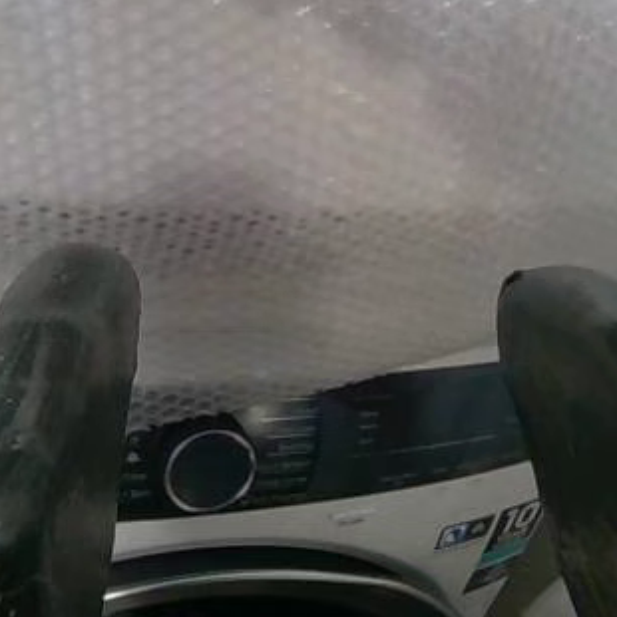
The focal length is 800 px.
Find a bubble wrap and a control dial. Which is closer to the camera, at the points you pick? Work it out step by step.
Bubble wrap: at (239, 42), depth ≈ 26.3 cm
Control dial: at (209, 470), depth ≈ 41.9 cm
Depths: 26.3 < 41.9
Answer: bubble wrap
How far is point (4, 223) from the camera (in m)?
0.291
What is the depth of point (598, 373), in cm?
7.5
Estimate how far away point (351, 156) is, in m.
0.304
